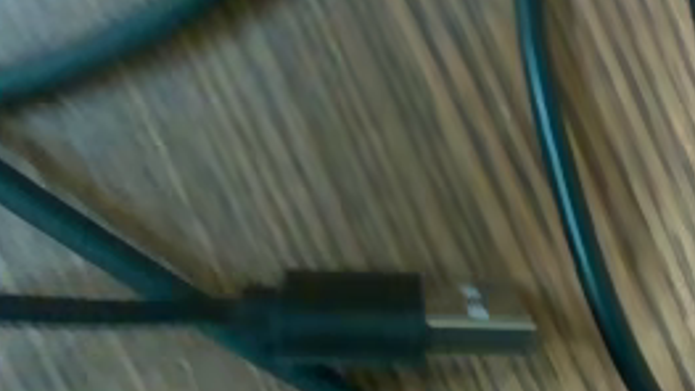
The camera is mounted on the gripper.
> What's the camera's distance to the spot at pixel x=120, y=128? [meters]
0.108 meters
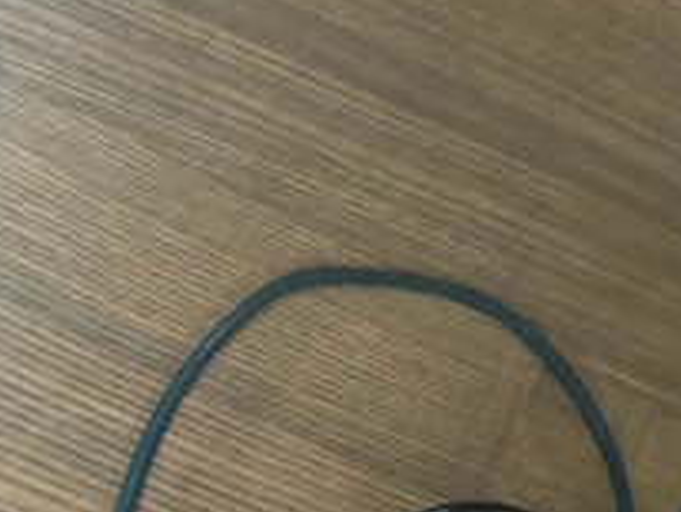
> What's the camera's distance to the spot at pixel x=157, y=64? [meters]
0.285 meters
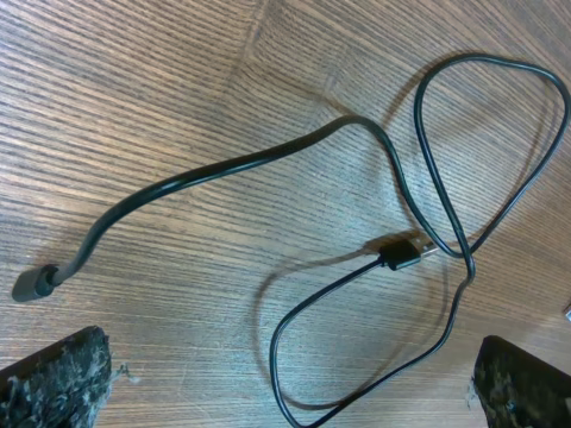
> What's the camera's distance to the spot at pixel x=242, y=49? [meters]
0.136 meters
